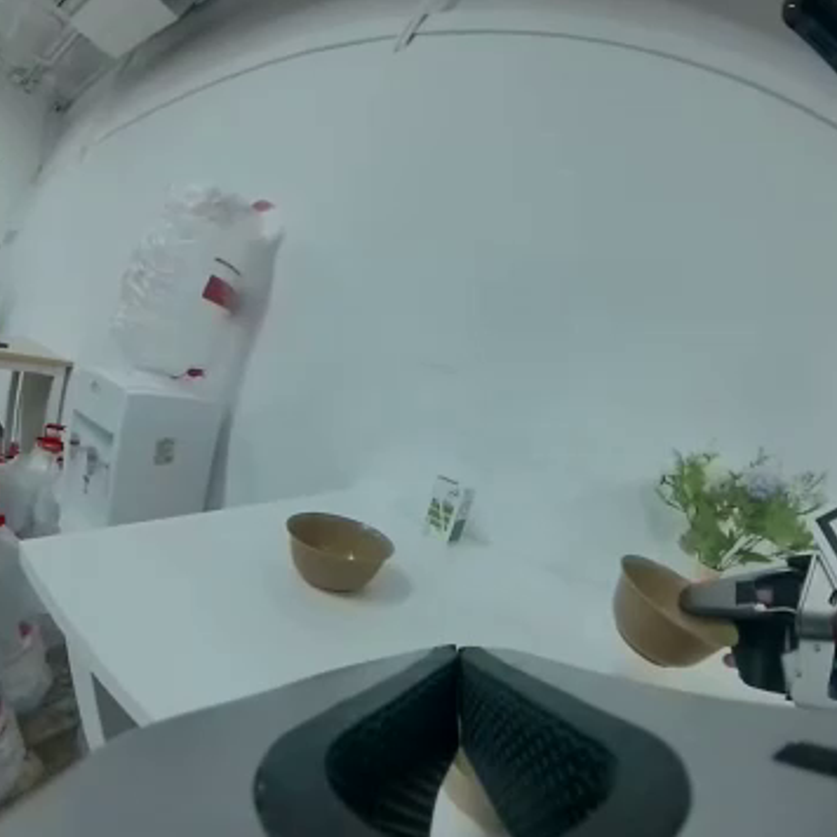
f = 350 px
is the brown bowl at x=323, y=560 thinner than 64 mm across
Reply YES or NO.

NO.

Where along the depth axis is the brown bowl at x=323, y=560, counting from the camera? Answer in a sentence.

Seen from the camera, the brown bowl at x=323, y=560 lies at a depth of 317 mm.

